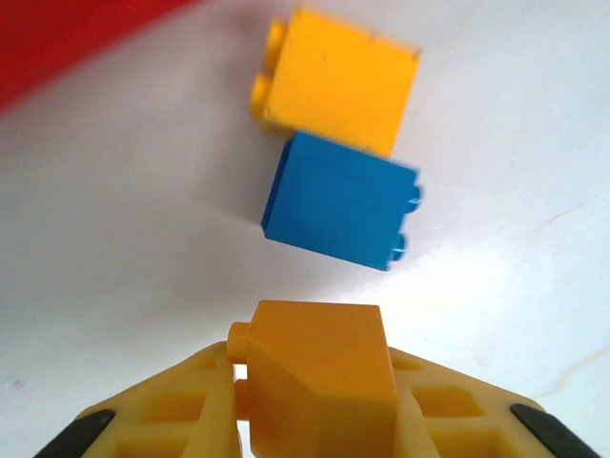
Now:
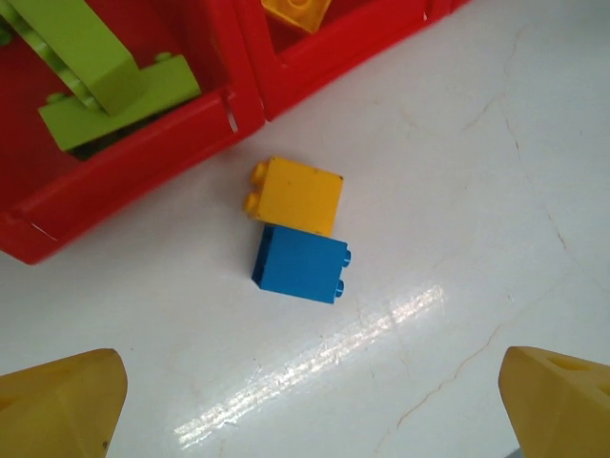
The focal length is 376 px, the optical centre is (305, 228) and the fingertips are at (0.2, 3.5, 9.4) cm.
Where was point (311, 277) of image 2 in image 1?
[351, 225]
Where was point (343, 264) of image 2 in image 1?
[407, 208]
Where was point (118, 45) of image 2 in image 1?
out of view
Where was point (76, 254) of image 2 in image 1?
out of view
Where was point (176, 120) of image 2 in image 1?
out of view
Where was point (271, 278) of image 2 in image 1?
[282, 221]
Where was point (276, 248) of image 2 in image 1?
[293, 170]
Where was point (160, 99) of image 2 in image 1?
out of view
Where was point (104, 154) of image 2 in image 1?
out of view
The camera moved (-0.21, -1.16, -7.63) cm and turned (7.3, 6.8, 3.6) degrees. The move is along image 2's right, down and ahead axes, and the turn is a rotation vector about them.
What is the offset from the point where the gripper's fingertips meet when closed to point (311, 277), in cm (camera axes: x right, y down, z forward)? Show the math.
Match in image 1: (351, 225)
Lens distortion: small
With the camera's turn undone = (351, 225) rotated by (-7.3, -6.8, -3.6) degrees = (308, 271)
Disparity in y = 271 - 277 = -6 px, too small to triangulate
Depth by eye: about 18.4 cm
Right of the camera = (x - centre x) * depth / focal length = (311 - 305) * 18.4 / 376 = 0.3 cm
Down from the camera = (y - centre y) * depth / focal length = (277 - 228) * 18.4 / 376 = 2.4 cm
From the fingertips = (right, down, depth) - fingertips = (0.3, 2.4, 18.4) - (0.2, 3.5, 9.4) = (0.1, -1.1, 9.0) cm
Between the fingers? no
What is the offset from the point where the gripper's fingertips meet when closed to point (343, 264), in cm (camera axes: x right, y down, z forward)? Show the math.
Match in image 1: (407, 208)
Lens distortion: small
With the camera's turn undone = (407, 208) rotated by (-7.3, -6.8, -3.6) degrees = (360, 251)
Disparity in x = 360 - 343 = 17 px
Pixels from centre = 360 - 305 = 55 px
Depth = (focal length * move right - pixels from centre * move ahead) / disparity = (376 * (-0.21) - 55 * (-7.63)) / 17 = (-78.96 - (-419.65)) / 17 = 340.69 / 17 = 20.0 cm
Right of the camera = (x - centre x) * depth / focal length = (343 - 305) * 20.0 / 376 = 2.0 cm
Down from the camera = (y - centre y) * depth / focal length = (264 - 228) * 20.0 / 376 = 1.9 cm
From the fingertips = (right, down, depth) - fingertips = (2.0, 1.9, 20.0) - (0.2, 3.5, 9.4) = (1.8, -1.6, 10.6) cm
Between the fingers? no
